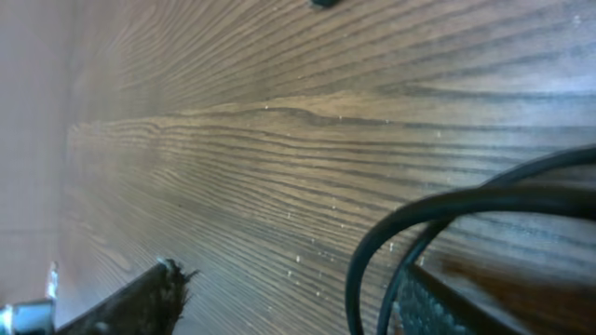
1. Please compute the straight-line distance between pixel (133, 68) and pixel (369, 19). (in centimetres) Leave out the unit.
32.0
2. Give me the direct distance from pixel (562, 64) to pixel (257, 72). (in centimetres) Leave out the unit.
14.7
3. Out of pixel (257, 72) and pixel (413, 181), which one is the farther away?
pixel (257, 72)
4. camera to pixel (562, 64) distance pls
(in centimetres) Leave out the unit.
8.8
5. Give the 3D distance separating pixel (550, 19) and pixel (311, 215). (in centimetres) Leave out the unit.
11.6
6. What distance is pixel (311, 215) from the camera at? (in centimetres) Leave out the unit.
15.3
